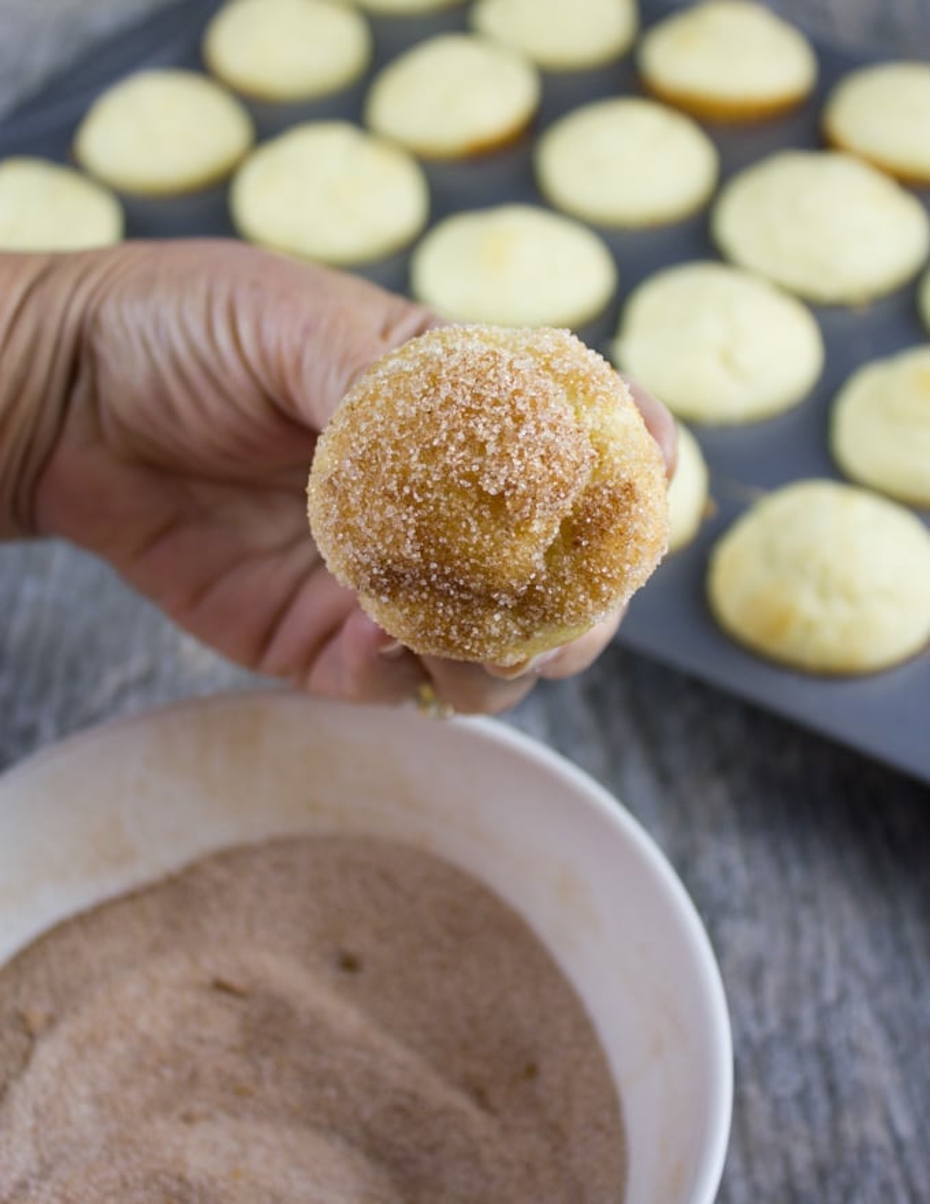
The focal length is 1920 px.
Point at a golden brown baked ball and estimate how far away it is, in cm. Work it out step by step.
Position in the image: (488, 493)
Edges: (308, 495), (666, 490)
Span in the image = √((666 − 308)² + (495 − 490)²) = 358 px
Actual span ≈ 4.7 cm
Depth = focal length × actual span / span in the image = 1920 × 4.7 / 358 = 25.2 cm
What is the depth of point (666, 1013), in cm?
31.0
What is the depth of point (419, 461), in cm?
24.7
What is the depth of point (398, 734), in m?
0.343
